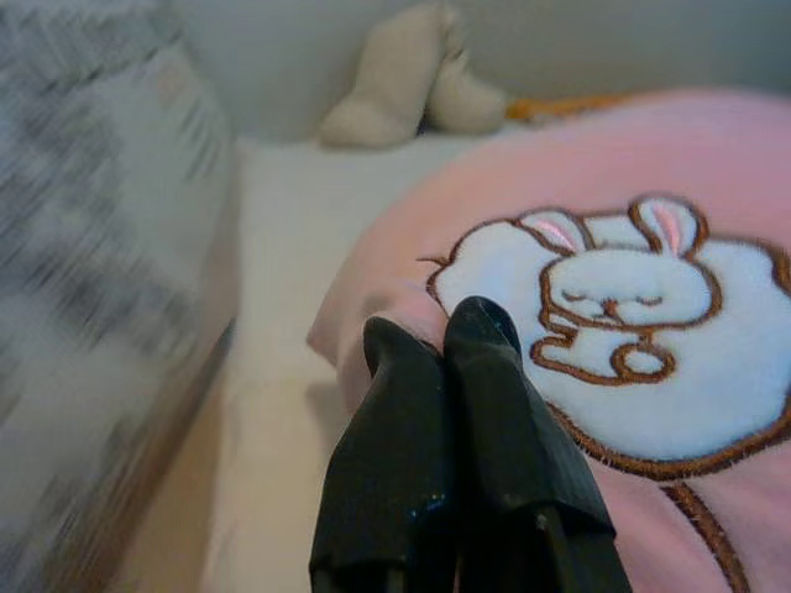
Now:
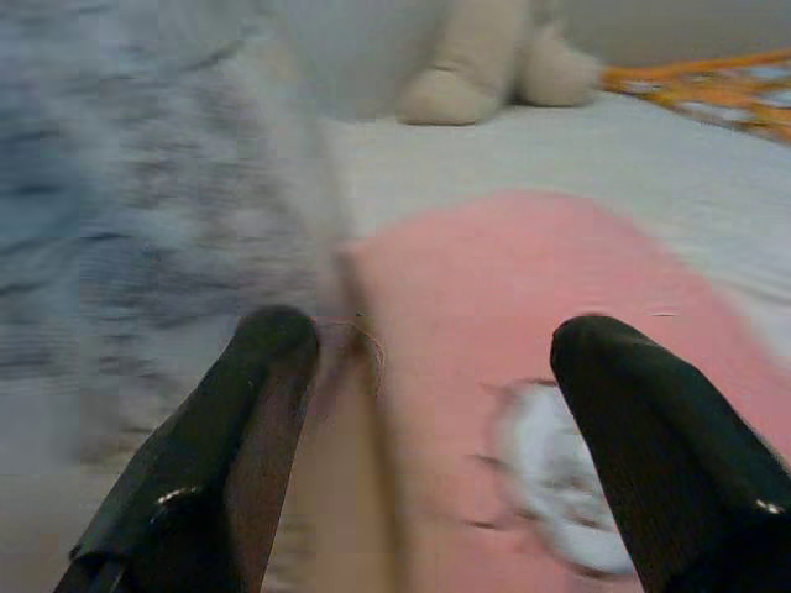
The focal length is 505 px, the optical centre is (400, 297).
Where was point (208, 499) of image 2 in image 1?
on the gripper
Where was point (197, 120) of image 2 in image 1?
[54, 136]
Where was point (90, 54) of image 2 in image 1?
out of view
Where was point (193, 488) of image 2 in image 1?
on the gripper
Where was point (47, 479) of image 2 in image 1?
out of view
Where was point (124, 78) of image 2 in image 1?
out of view
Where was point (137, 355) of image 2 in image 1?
out of view
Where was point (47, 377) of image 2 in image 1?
out of view
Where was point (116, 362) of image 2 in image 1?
out of view
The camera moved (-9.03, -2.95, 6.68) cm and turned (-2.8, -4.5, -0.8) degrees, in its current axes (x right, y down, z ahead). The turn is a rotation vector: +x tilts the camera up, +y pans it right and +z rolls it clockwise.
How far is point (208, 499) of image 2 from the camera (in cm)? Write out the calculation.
In image 1: it moves with the camera, so can't triangulate
Depth by eye ≈ 5.8 cm
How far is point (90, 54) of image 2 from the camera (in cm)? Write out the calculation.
In image 1: out of view, so can't triangulate
Depth by eye ≈ 20.0 cm
